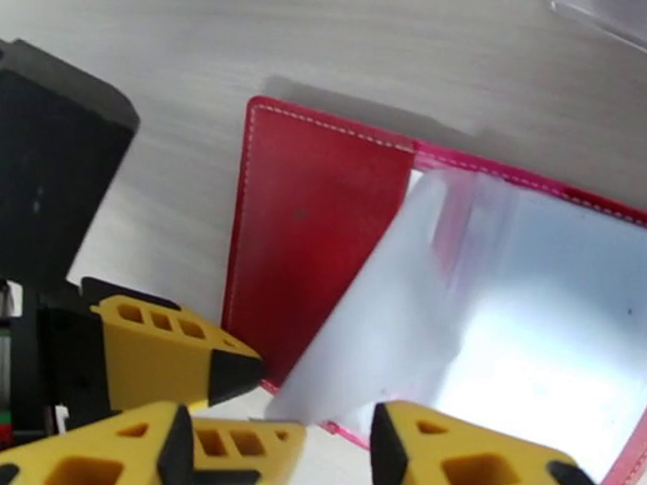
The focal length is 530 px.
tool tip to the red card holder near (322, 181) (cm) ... 8.6
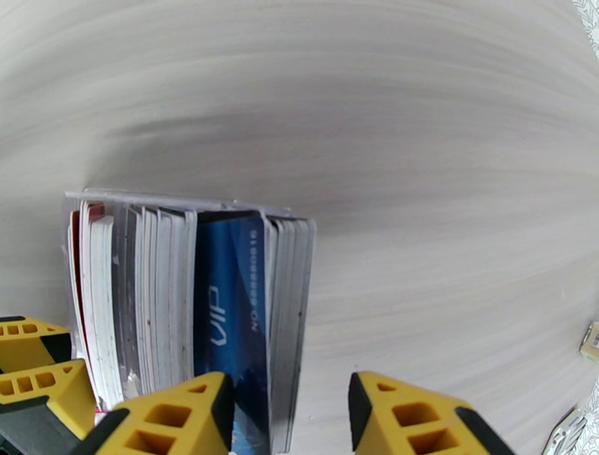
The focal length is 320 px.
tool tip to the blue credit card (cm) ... 3.6
